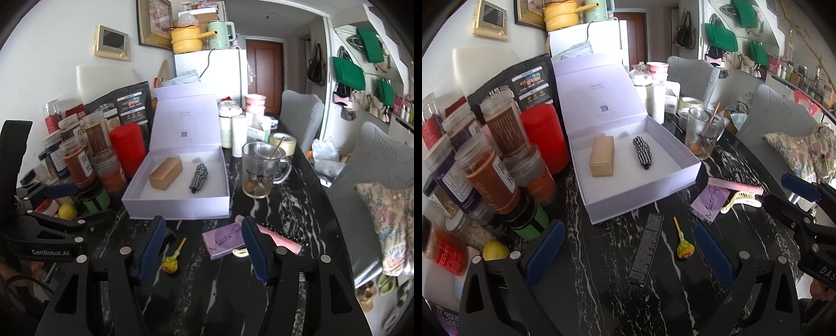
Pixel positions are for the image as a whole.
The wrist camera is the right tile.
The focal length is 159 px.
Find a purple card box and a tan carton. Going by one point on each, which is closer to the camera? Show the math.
Purple card box: at (710, 203), depth ≈ 26.1 cm
Tan carton: at (602, 156), depth ≈ 32.3 cm
Depths: 26.1 < 32.3
Closer to the camera: purple card box
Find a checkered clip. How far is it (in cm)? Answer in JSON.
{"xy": [642, 153], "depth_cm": 35.0}
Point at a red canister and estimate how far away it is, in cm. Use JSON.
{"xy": [543, 137], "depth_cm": 27.7}
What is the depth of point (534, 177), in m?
0.241
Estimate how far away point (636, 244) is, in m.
0.236
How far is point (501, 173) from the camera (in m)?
0.165
